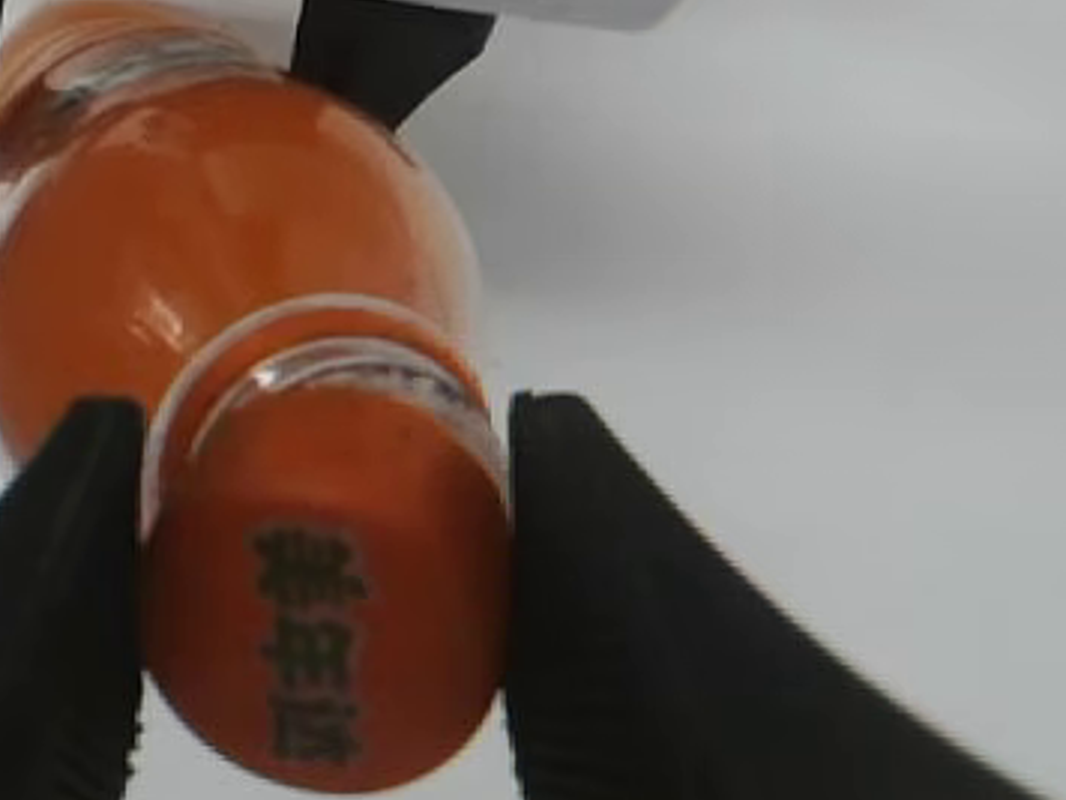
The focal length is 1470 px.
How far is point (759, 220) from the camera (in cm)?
37.8
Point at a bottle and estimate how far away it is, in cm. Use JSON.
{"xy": [208, 247], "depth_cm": 15.4}
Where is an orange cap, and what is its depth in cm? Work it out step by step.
Pixel: (327, 549)
Edges: (326, 388), (326, 789)
Span in pixels = 789 - 388 = 401 px
True span ~ 3.0 cm
Distance = focal length * true span / span in pixels = 1470 * 3.0 / 401 = 11.0 cm
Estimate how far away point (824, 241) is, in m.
0.382
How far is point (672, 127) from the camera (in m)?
0.369
